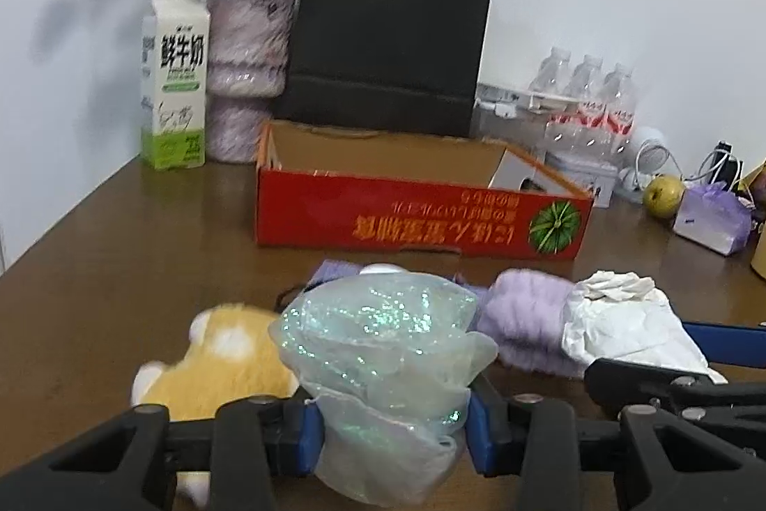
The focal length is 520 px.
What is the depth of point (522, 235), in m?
0.503
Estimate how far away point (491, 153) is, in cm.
70.3
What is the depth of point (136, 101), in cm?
74.3
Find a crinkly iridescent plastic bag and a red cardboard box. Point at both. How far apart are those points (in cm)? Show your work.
Crinkly iridescent plastic bag: pixel (385, 355), depth ~ 12.1 cm
Red cardboard box: pixel (327, 185), depth ~ 44.1 cm
Gap in the image plane ~ 9.7 cm
Depth gap = 44.1 - 12.1 = 32.0 cm
Distance = sqrt(gap in the image plane**2 + depth gap**2) = sqrt(9.7**2 + 32.0**2) = 33.4 cm
